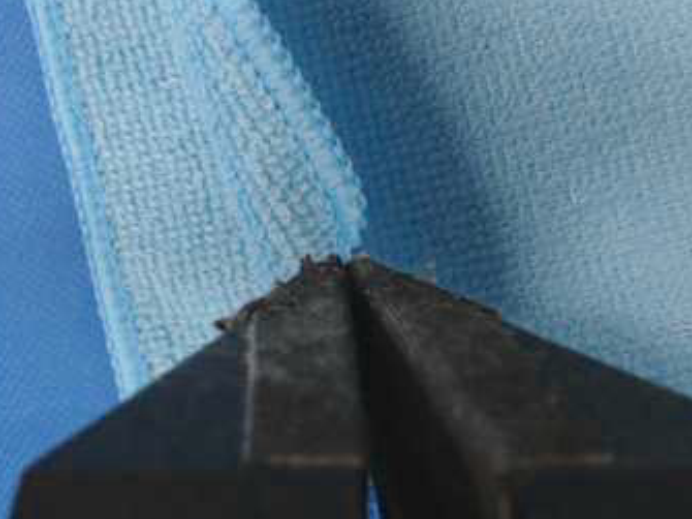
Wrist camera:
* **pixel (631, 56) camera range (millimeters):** 191
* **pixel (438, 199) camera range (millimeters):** 194
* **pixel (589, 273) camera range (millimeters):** 191
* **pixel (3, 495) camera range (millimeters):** 208
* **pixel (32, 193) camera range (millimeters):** 211
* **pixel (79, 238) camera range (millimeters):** 208
